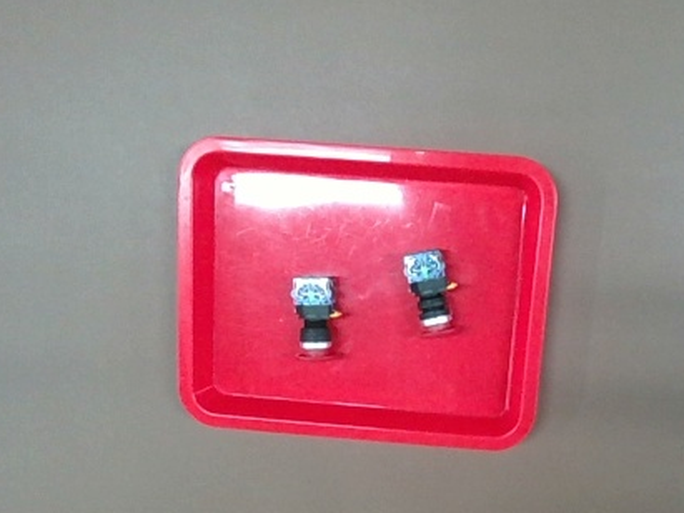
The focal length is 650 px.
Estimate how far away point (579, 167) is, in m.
0.58
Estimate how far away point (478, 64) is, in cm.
56.7
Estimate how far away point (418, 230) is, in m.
0.60
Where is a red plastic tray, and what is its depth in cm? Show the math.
Position in the image: (272, 210)
Endpoints: (178, 278), (547, 306)
Size in pixels = √((547 - 178)² + (306 - 278)²) = 370 px
Actual size ≈ 33.4 cm
Distance from the camera = focal length × actual size / size in pixels = 650 × 33.4 / 370 = 58.7 cm
